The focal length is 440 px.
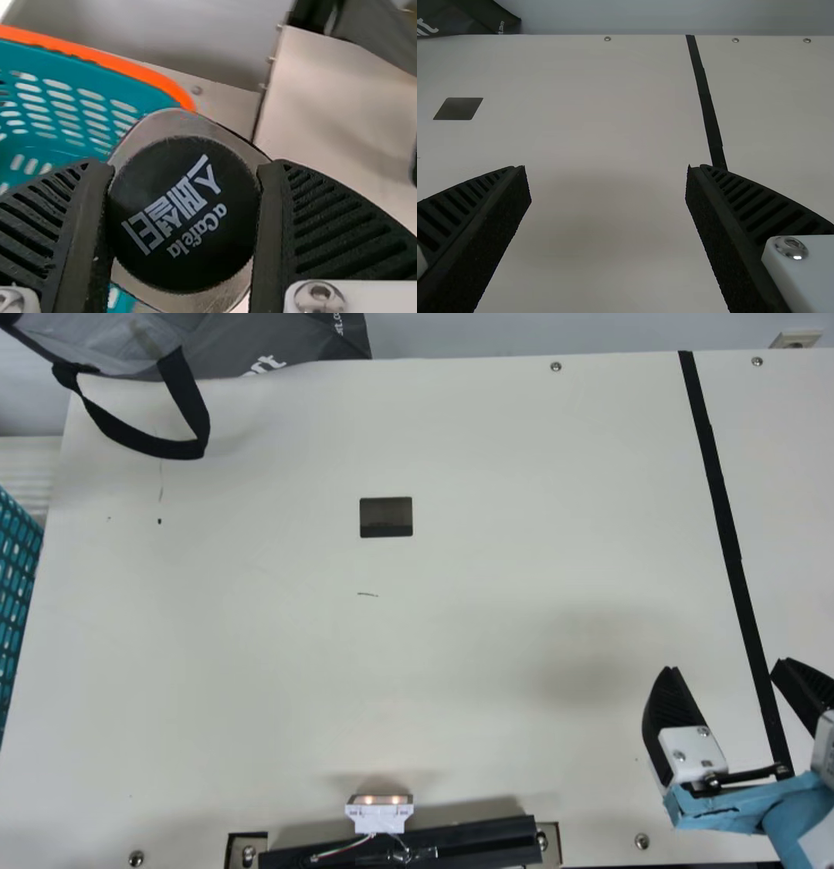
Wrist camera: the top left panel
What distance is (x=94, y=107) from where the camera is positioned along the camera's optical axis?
0.433 meters

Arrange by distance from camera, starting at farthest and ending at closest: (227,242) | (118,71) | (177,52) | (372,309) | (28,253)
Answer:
(177,52)
(118,71)
(227,242)
(28,253)
(372,309)

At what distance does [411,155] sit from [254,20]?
0.392 meters

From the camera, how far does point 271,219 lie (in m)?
0.098

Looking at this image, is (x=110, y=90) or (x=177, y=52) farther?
(x=177, y=52)

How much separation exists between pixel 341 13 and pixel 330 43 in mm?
43

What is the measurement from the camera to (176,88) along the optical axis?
366 millimetres

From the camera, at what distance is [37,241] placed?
9.1 centimetres

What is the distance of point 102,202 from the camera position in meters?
0.105

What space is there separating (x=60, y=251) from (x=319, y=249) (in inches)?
2.02

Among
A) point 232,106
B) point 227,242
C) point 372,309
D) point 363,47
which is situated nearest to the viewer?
point 372,309

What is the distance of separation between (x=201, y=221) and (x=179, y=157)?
0.016 meters

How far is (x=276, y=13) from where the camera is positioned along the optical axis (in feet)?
2.251

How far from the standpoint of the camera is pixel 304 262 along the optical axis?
0.278ft

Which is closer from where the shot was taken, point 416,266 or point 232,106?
point 416,266

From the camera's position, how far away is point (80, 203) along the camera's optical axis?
0.103 metres

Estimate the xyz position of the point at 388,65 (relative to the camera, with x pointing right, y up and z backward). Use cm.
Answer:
(18.5, 9.4, -44.5)

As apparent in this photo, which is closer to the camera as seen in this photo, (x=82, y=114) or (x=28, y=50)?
(x=28, y=50)

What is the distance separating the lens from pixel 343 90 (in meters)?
0.431

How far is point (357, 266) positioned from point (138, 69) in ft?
1.049

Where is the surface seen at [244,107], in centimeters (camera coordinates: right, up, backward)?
(4.7, 6.5, -57.8)

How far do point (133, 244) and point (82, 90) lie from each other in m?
0.331

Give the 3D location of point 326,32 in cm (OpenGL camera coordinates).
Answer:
(12.4, 13.0, -45.5)
